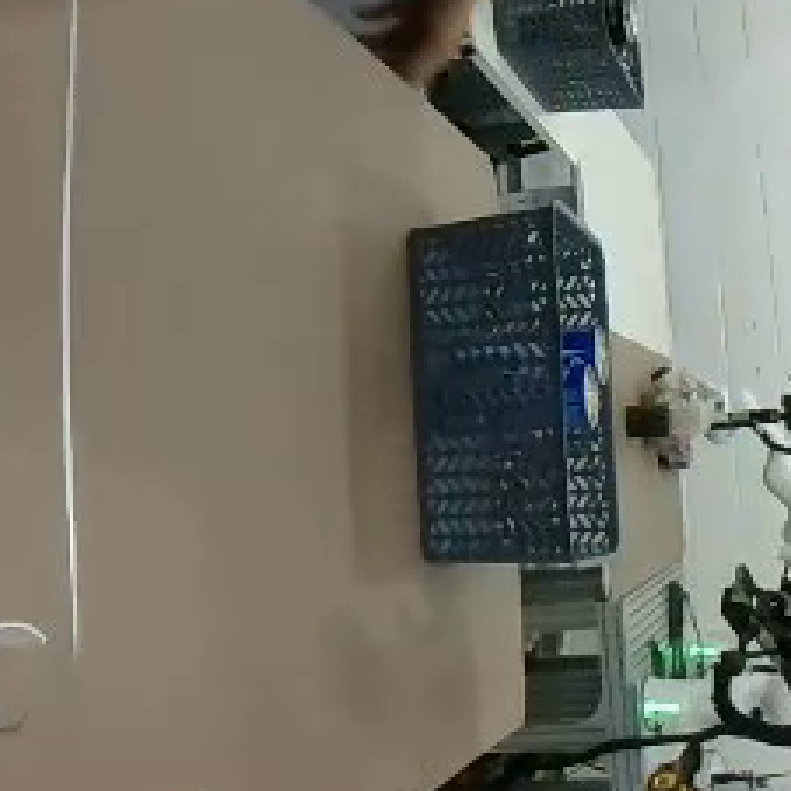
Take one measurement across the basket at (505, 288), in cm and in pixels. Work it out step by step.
True size ≈ 27.0 cm
Edges: (501, 214), (522, 560)
Size in pixels = √((522 - 501)² + (560 - 214)²) = 347 px
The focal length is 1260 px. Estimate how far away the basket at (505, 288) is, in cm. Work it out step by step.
Depth = focal length × true size / size in pixels = 1260 × 27.0 / 347 = 98.0 cm
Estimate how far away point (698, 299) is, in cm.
469.8
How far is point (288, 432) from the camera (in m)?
0.79
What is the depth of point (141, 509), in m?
0.60
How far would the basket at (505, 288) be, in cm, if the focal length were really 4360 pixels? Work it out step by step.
Depth = focal length × true size / size in pixels = 4360 × 27.0 / 347 = 339.3 cm
